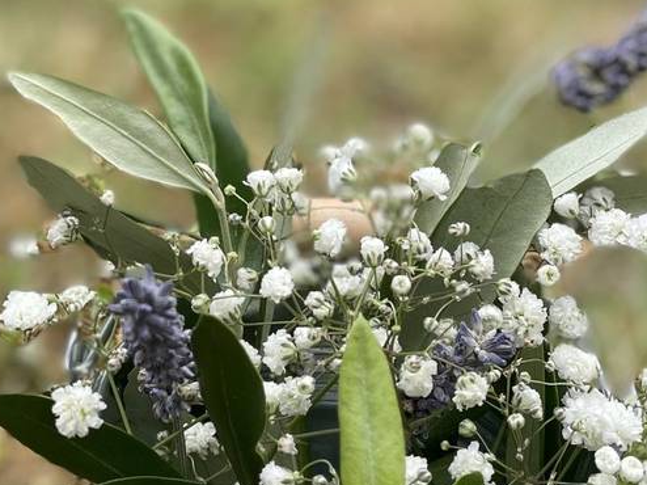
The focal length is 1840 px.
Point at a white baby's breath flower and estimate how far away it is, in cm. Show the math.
Location: (599, 421)
Edges: (562, 412), (642, 430)
Size in pixels = sqrt((642 - 562)^2 + (430 - 412)^2) = 82 px
Physical size ≈ 1.2 cm
Depth = focal length * physical size / size in pixels = 1840 * 1.2 / 82 = 26.9 cm
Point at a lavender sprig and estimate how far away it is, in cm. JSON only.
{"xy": [635, 50], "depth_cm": 30.8}
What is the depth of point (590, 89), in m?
0.316
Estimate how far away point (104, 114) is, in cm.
28.5
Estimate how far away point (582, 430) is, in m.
0.262
